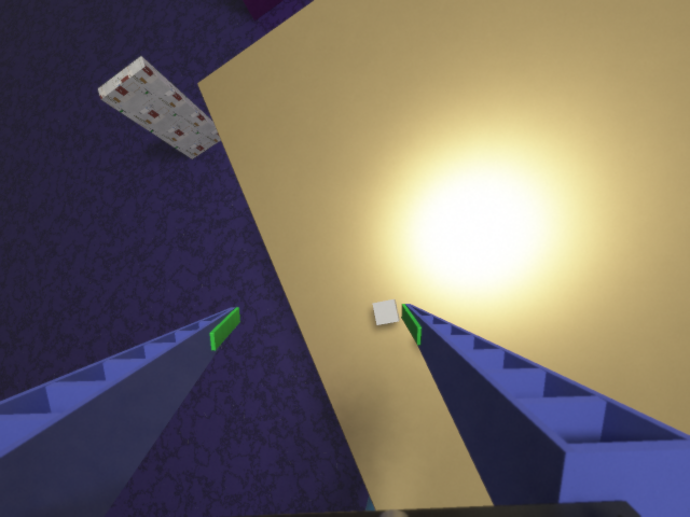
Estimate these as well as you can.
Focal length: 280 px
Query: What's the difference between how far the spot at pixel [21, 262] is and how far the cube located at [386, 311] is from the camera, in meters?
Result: 1.45 m
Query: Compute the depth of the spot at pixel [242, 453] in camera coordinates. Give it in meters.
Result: 1.27 m
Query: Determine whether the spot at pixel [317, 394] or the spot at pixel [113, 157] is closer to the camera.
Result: the spot at pixel [317, 394]
